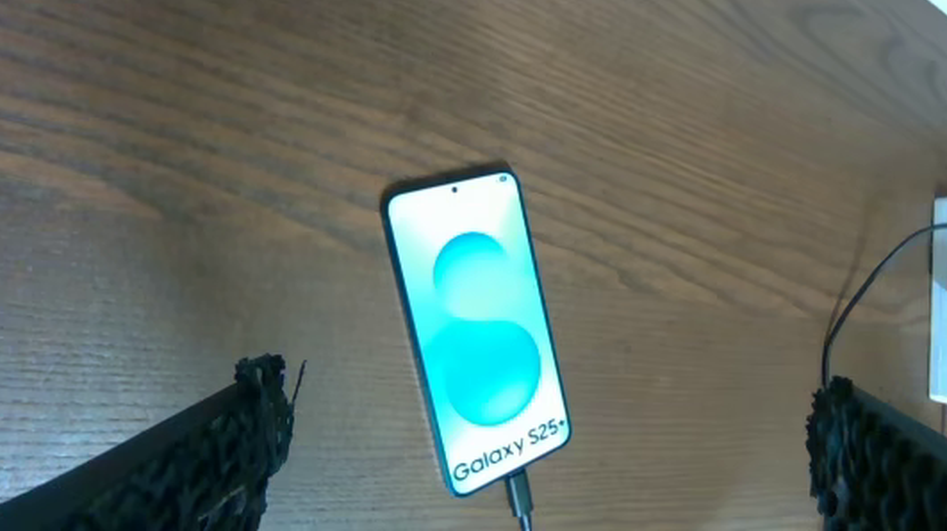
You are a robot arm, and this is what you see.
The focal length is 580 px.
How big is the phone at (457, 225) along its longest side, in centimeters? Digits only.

15.9

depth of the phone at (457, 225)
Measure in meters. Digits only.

0.293

